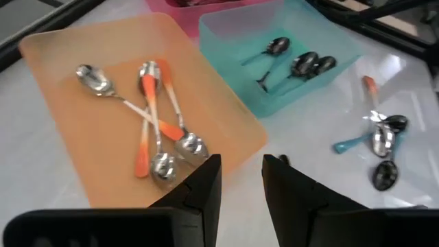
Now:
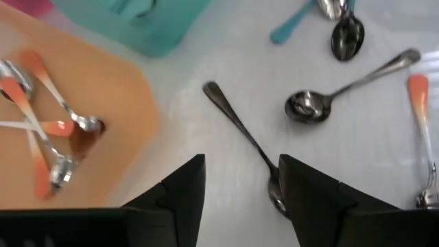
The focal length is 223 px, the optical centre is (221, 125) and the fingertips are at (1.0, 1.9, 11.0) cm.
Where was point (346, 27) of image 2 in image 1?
[386, 167]
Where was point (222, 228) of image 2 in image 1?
out of view
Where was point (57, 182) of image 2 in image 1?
[161, 172]
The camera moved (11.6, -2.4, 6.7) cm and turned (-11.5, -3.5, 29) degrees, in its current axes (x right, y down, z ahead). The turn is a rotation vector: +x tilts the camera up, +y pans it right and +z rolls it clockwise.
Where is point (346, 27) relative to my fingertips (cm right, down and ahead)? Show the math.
Match in image 1: (386, 167)
Lens distortion: small
Without the rotation = (386, 167) rotated by (11.5, 3.5, -29) degrees = (400, 30)
Disparity in x = 400 - 346 = 54 px
Pixels from centre = 400 - 221 = 179 px
Depth = (focal length * move right - pixels from centre * move ahead) / disparity = (223 * 11.6 - 179 * 6.7) / 54 = (2586.8 - 1199.3) / 54 = 1387.5 / 54 = 25.7 cm
Right of the camera ≈ 14.6 cm
Down from the camera ≈ -11.5 cm
Offset = (right, down, depth) - fingertips = (14.6, -11.5, 25.7) - (1.0, 1.9, 11.0) = (13.6, -13.4, 14.7) cm
Would the fingertips close on that exact spot? no
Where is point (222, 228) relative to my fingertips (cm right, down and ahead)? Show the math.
Match in image 1: out of view, so can't triangulate
Depth ≈ 19.2 cm
Right of the camera = (x - centre x) * depth / focal length = (222 - 221) * 19.2 / 223 = 0.1 cm
Down from the camera = (y - centre y) * depth / focal length = (228 - 125) * 19.2 / 223 = 8.9 cm
Offset = (right, down, depth) - fingertips = (0.1, 8.9, 19.2) - (1.0, 1.9, 11.0) = (-0.9, 7.0, 8.2) cm
Would the fingertips close on that exact spot? no
